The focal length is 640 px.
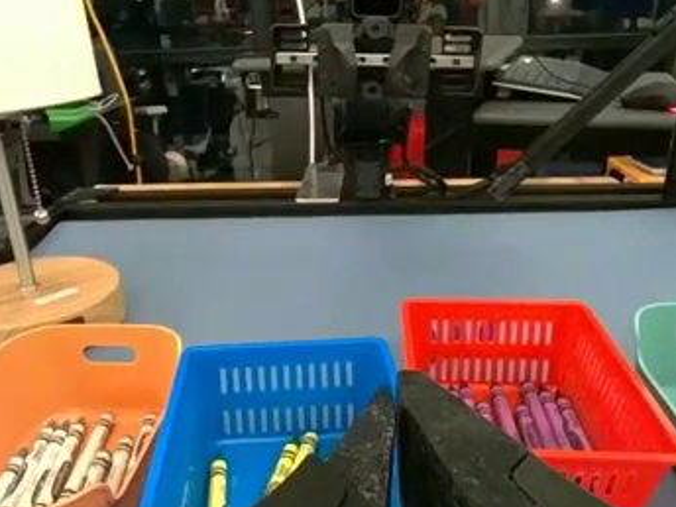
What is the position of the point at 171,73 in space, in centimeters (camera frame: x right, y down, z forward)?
(-86.4, -92.8, 332.8)

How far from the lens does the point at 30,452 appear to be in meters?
0.340

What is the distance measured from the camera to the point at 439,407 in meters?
0.088

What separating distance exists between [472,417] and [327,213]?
2.182 ft

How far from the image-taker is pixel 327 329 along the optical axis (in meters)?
0.484

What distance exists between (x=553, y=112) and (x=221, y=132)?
8.441 ft

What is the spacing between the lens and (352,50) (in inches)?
20.88

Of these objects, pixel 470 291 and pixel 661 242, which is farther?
pixel 661 242

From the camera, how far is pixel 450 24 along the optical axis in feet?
1.843

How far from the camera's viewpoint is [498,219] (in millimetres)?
711

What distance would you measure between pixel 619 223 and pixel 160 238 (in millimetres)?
495

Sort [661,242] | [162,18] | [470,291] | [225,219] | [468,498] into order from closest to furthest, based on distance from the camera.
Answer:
[468,498] → [470,291] → [661,242] → [225,219] → [162,18]

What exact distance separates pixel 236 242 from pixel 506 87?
0.720 m

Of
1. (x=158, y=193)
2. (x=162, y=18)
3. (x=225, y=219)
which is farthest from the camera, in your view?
(x=162, y=18)

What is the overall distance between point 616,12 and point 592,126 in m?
2.681

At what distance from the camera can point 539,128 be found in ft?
3.533

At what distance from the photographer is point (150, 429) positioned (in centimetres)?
35.3

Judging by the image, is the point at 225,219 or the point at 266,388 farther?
the point at 225,219

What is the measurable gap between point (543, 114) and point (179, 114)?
2632mm

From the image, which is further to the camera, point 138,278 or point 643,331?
point 138,278

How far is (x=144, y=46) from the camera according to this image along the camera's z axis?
329.3 cm

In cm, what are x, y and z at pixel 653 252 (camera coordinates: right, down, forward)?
(30.1, 0.0, 61.7)

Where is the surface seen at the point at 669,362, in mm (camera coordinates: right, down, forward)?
(200, 66, 387)
